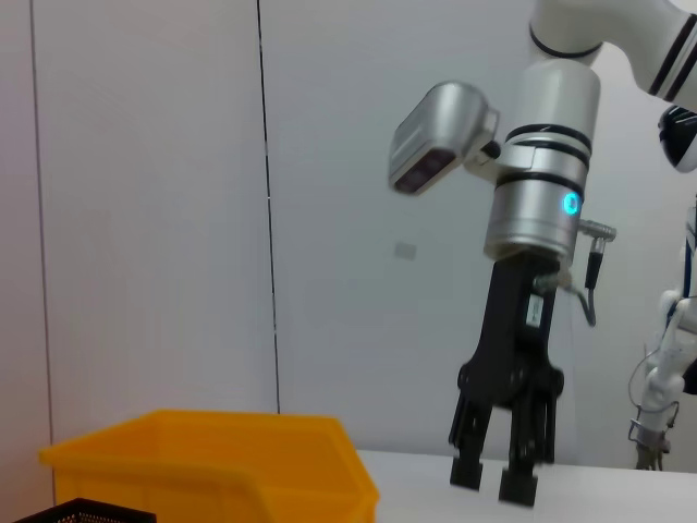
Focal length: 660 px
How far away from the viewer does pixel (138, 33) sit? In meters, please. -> 0.725m.
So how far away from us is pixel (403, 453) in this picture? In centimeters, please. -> 83.4cm.
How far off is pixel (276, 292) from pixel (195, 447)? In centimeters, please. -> 37.7cm.
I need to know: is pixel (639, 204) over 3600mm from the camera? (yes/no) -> No.
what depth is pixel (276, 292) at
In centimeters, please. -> 94.2cm.
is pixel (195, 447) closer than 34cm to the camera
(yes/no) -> No.
